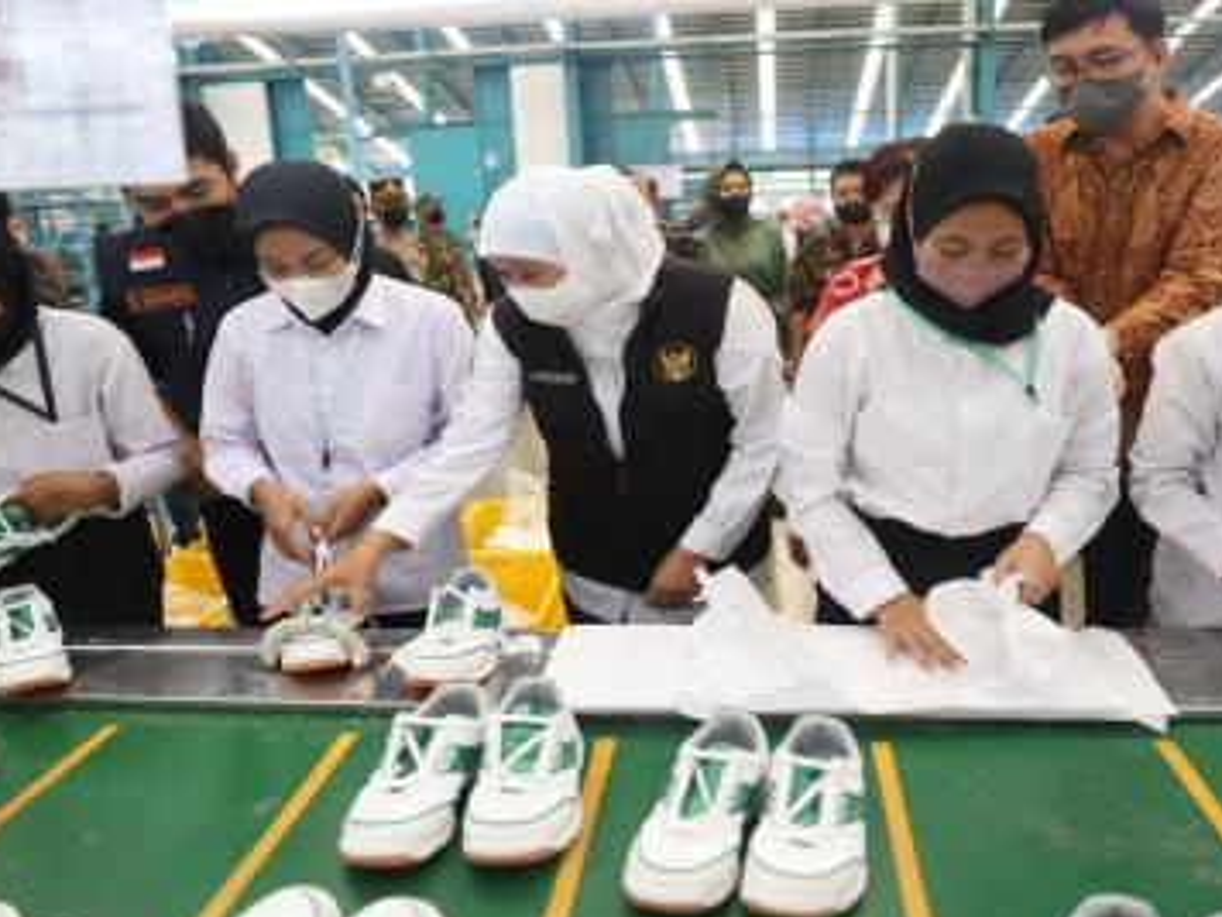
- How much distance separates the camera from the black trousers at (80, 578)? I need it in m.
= 2.06
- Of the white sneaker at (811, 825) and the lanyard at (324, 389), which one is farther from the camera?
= lanyard
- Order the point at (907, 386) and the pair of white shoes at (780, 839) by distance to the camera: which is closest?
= pair of white shoes at (780, 839)
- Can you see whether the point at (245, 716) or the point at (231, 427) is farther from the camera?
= point at (231, 427)
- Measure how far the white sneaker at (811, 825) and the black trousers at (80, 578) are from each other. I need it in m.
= 1.31
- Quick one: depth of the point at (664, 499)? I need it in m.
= 2.02
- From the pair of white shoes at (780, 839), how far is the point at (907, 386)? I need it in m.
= 0.67
